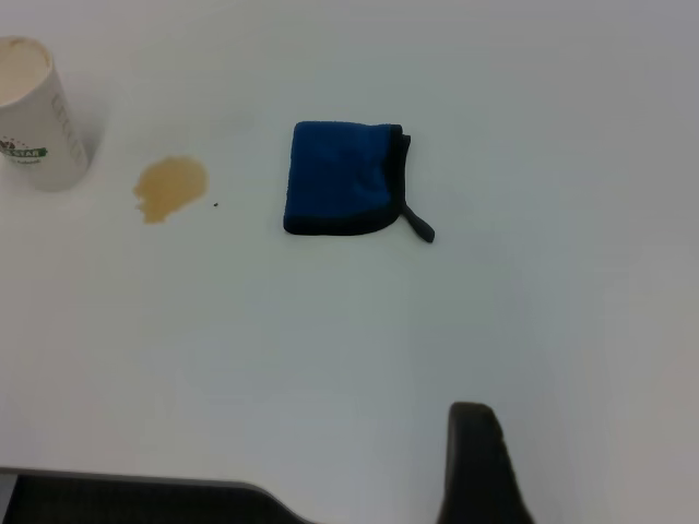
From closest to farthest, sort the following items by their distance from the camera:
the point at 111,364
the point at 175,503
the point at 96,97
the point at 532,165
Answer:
the point at 175,503 → the point at 111,364 → the point at 532,165 → the point at 96,97

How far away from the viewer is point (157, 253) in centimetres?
57.1

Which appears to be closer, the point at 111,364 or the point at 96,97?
the point at 111,364

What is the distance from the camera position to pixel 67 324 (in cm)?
53.9

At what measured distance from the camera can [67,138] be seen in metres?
0.575

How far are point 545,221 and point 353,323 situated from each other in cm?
19.0

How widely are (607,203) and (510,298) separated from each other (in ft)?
0.430

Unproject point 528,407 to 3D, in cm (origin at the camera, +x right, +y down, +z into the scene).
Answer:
(13.4, 10.2, 48.5)

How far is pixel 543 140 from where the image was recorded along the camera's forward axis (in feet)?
2.028

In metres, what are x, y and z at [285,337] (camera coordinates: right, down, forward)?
(-0.046, 0.056, 0.524)

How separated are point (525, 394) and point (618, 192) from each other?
21.2 cm

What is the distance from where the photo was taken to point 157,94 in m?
0.671

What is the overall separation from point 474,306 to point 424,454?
127mm

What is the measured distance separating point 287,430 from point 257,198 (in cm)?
21.7

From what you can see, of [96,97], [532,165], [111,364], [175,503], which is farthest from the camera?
[96,97]

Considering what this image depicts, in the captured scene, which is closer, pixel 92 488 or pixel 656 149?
pixel 92 488

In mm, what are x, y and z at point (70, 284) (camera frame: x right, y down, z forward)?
(-228, 14, 558)

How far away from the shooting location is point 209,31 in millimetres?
718

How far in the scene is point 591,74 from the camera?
25.93 inches

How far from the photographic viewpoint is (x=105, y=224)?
0.590 meters

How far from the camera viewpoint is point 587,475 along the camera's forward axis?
0.459 m

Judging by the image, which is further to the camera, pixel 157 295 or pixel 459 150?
pixel 459 150

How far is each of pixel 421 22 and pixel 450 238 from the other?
277 mm
